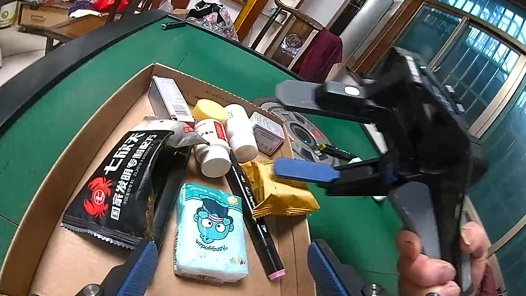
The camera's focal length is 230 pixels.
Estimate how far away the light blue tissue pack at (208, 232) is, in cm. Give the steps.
True size ≈ 5.3 cm
Endpoints: (176, 230), (244, 235)
Size in the image = sqrt((244 - 176)^2 + (235 - 230)^2) = 68 px
Depth = focal length * true size / size in the image = 230 * 5.3 / 68 = 17.9 cm
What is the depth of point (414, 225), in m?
0.112
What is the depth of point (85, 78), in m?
0.239
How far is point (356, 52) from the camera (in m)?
1.723
